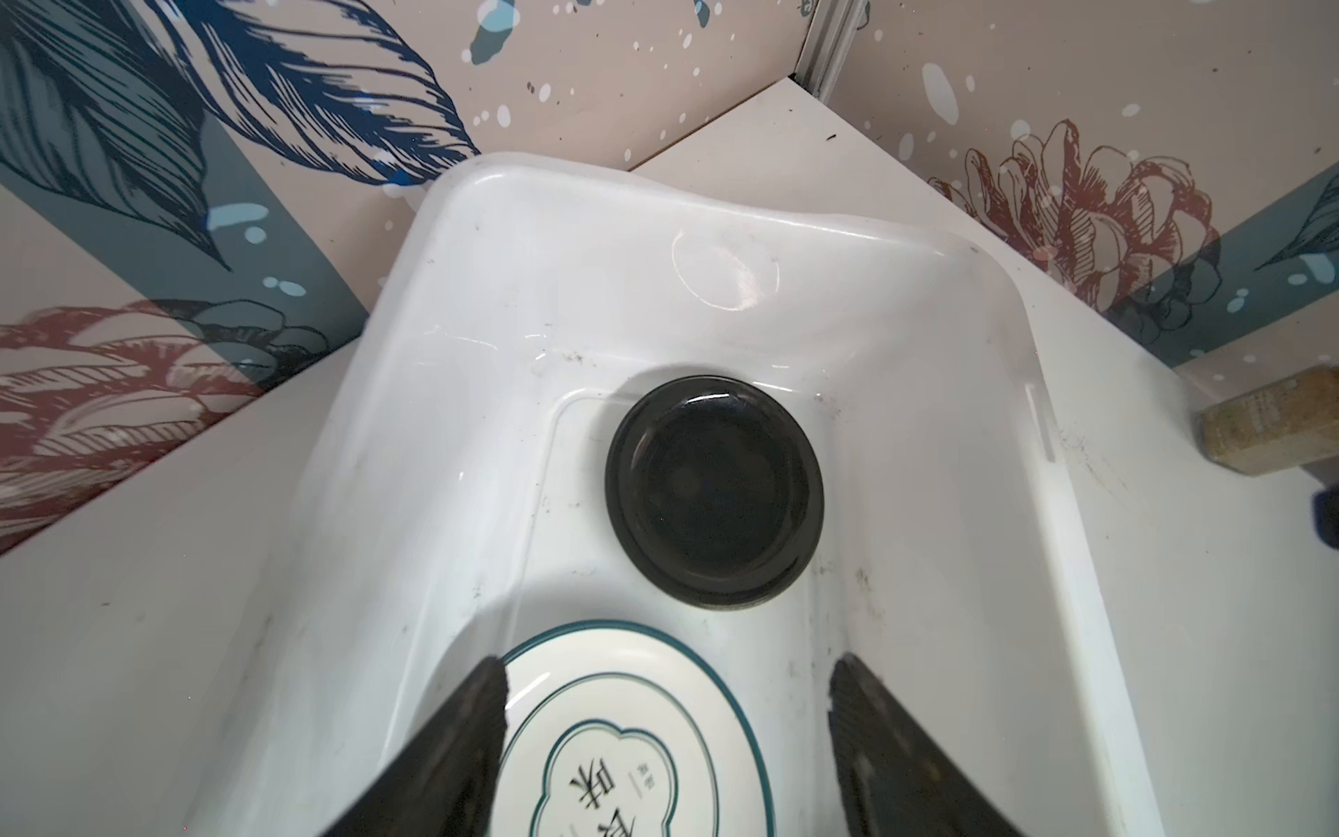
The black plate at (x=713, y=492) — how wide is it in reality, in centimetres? Roughly 15 centimetres.
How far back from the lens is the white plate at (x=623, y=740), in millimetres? The depth is 259 millimetres.
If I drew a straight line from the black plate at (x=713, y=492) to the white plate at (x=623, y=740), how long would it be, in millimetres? I get 147 millimetres.
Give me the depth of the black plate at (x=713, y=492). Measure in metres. I'd say 0.33 metres.
